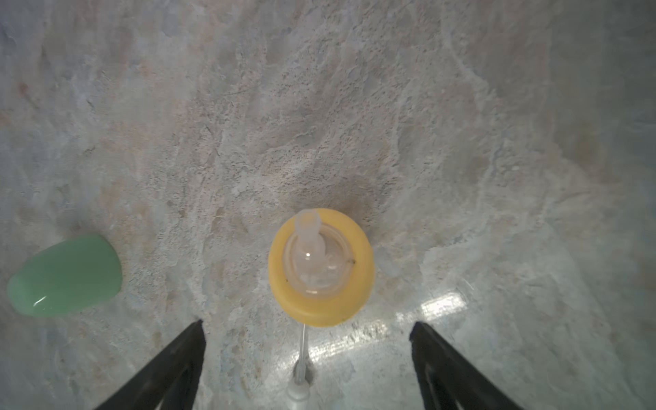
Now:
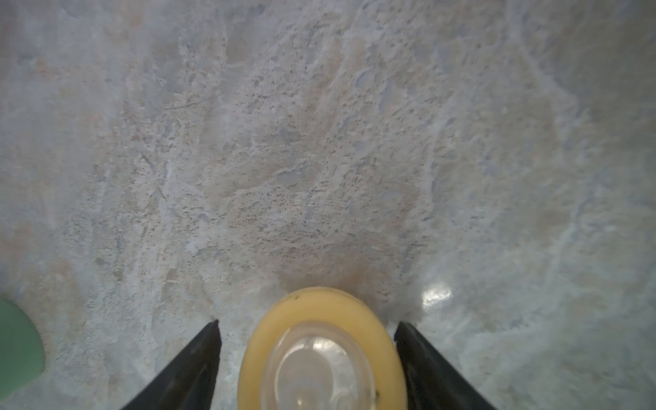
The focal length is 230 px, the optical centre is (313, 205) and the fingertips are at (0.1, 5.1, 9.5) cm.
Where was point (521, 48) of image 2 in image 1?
[451, 51]
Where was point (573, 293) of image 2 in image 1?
[495, 215]
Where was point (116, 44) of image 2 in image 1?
[195, 53]
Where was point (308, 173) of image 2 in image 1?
[316, 136]
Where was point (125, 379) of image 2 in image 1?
[179, 295]
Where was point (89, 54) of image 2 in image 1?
[176, 60]
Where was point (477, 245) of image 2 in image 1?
[429, 182]
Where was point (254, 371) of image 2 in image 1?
[278, 250]
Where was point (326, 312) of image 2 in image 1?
[324, 216]
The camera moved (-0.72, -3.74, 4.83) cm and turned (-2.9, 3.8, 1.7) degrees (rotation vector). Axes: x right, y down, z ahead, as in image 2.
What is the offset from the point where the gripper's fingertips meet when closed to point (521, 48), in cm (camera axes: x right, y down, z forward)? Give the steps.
Same point in image 1: (451, 51)
Lens distortion: small
Without the rotation = (451, 51) rotated by (2.9, -3.8, -1.7) degrees = (431, 36)
Shift in x = 431 - 521 = -90 px
Pixels from centre = 431 - 313 = 118 px
Depth = (focal length * move right - pixels from centre * move ahead) / shift = (230 * (-0.72) - 118 * 4.83) / (-90) = (-165.6 - 569.94) / (-90) = -735.54 / (-90) = 8.2 cm
Right of the camera: about 7.4 cm
Down from the camera: about -5.2 cm
From the fingertips = (right, down, depth) - fingertips = (7.4, -5.2, 8.2) - (0.1, 5.1, 9.5) = (7.3, -10.3, -1.3) cm
Would the fingertips close on that exact spot? no
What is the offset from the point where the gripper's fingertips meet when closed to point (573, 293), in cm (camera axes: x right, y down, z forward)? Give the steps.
Same point in image 1: (495, 215)
Lens distortion: small
Without the rotation = (495, 215) rotated by (2.9, -3.8, -1.7) degrees = (471, 198)
Shift in x = 471 - 573 = -102 px
Pixels from centre = 471 - 313 = 158 px
Depth = (focal length * move right - pixels from centre * move ahead) / shift = (230 * (-0.72) - 158 * 4.83) / (-102) = (-165.6 - 763.14) / (-102) = -928.74 / (-102) = 9.1 cm
Right of the camera: about 10.3 cm
Down from the camera: about 3.3 cm
From the fingertips = (right, down, depth) - fingertips = (10.3, 3.3, 9.1) - (0.1, 5.1, 9.5) = (10.2, -1.8, -0.4) cm
Would the fingertips close on that exact spot? no
